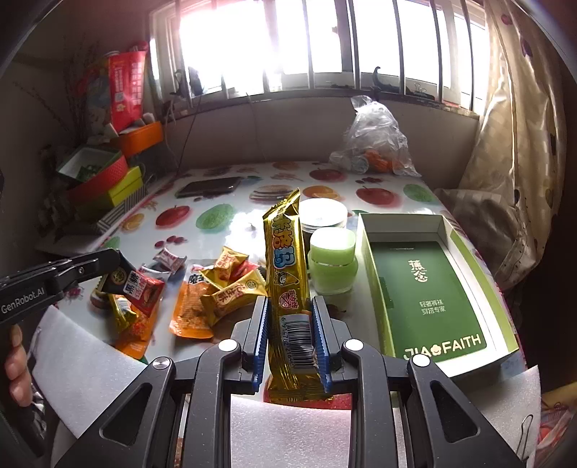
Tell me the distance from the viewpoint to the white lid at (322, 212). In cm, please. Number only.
27.8

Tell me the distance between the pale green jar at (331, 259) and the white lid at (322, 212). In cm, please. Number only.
8.3

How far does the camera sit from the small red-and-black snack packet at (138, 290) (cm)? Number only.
15.8

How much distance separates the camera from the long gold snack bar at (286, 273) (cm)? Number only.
11.9

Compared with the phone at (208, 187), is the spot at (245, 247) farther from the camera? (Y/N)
N

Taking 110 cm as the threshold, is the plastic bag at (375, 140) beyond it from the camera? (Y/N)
N

